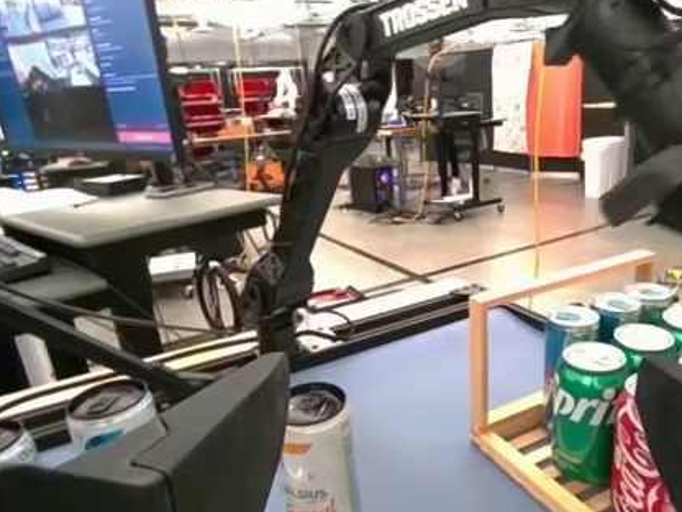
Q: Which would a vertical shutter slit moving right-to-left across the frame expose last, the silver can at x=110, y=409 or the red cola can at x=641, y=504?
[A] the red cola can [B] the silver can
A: [B]
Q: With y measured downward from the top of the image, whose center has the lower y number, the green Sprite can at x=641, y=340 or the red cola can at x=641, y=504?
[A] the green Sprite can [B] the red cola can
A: [A]
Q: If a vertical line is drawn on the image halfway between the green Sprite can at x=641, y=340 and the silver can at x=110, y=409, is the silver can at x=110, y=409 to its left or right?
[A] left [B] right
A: [A]
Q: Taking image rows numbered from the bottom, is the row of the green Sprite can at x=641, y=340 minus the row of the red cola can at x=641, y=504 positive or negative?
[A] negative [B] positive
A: [B]
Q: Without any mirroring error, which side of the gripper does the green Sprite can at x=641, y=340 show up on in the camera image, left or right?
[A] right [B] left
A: [A]
